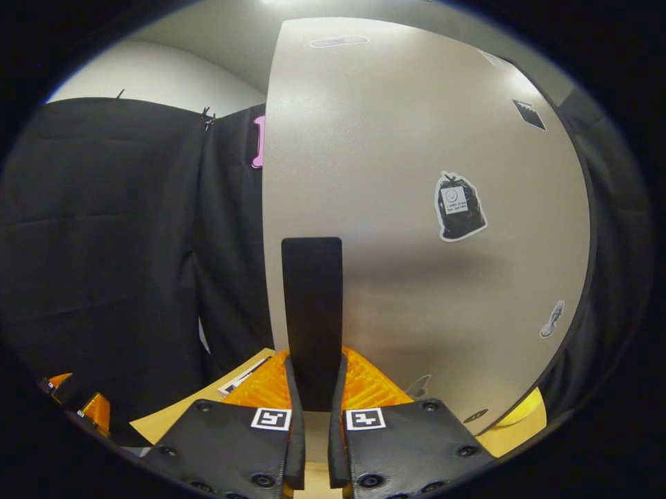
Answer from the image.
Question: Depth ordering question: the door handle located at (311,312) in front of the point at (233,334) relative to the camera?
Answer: Yes

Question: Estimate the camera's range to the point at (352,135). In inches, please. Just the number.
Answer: 5.9

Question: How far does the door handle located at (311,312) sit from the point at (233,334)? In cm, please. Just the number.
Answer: 103.6

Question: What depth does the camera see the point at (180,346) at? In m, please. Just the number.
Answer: 0.840

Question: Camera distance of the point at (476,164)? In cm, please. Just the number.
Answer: 14.3

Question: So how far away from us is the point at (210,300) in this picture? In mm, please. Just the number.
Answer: 946

